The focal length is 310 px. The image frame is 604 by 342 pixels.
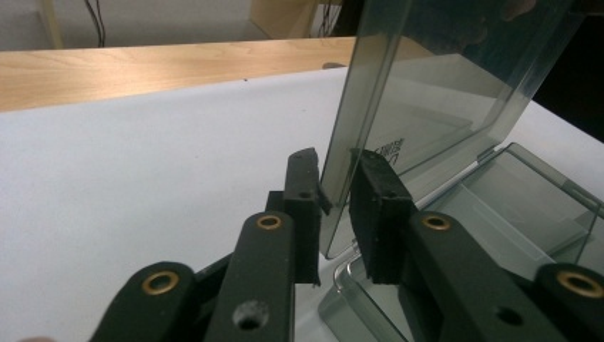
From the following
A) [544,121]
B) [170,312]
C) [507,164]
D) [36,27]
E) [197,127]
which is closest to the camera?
[170,312]

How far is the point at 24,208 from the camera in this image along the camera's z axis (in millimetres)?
137

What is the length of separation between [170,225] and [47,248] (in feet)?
0.157

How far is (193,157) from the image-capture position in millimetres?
186

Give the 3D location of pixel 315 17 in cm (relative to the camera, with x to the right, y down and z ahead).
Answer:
(7.5, -85.9, 172.5)

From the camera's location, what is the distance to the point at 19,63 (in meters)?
0.227

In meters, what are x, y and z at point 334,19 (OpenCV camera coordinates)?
(0.173, -0.823, 1.669)

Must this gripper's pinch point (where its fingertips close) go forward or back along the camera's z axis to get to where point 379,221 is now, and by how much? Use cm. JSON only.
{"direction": "back", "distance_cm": 3.5}

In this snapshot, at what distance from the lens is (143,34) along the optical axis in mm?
1582

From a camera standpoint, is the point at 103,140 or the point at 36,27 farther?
the point at 36,27

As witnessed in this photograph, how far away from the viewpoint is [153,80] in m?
0.262

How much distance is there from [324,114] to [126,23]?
1805 millimetres

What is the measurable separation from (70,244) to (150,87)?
16.1 centimetres

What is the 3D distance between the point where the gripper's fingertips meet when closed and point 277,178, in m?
0.085

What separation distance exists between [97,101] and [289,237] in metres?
0.190

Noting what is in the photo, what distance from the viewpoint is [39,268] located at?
0.122 m

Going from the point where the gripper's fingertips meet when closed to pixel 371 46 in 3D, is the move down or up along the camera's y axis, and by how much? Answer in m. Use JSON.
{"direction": "up", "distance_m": 0.033}

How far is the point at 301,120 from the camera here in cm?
24.4

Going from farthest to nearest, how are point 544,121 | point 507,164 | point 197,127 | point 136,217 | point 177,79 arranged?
point 544,121 → point 177,79 → point 507,164 → point 197,127 → point 136,217

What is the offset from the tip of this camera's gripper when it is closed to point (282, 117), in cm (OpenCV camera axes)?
(-2.5, -4.3, 12.9)

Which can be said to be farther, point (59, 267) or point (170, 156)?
point (170, 156)

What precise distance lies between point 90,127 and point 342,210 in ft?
0.534

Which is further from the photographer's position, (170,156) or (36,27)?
(36,27)

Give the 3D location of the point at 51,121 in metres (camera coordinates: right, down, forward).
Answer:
(-0.142, -0.028, 0.174)

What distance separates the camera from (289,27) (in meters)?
1.816

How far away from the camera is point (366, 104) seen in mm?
84

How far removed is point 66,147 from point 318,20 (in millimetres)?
1797
